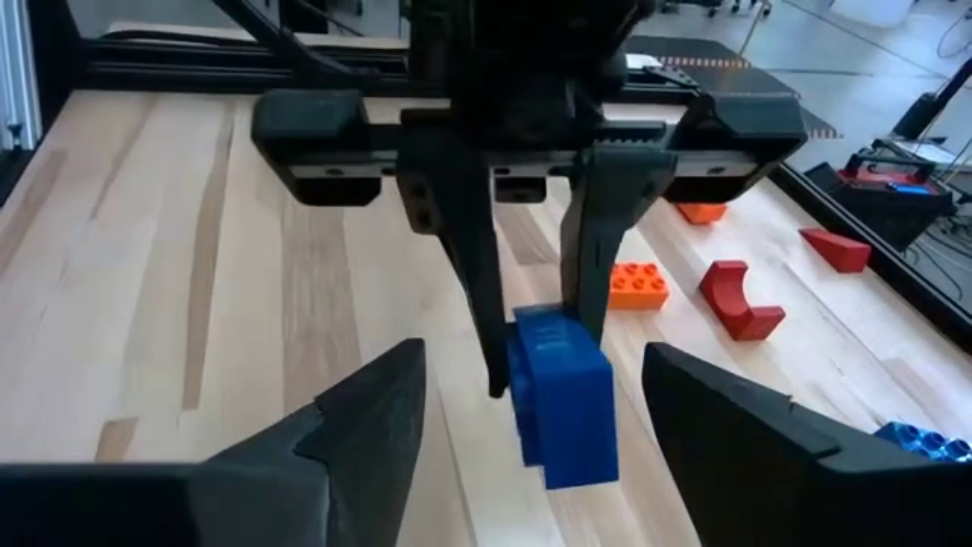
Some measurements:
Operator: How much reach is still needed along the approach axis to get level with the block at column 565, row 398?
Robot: Approx. 0.007 meters
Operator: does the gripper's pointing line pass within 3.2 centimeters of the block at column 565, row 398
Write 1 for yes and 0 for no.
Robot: 1
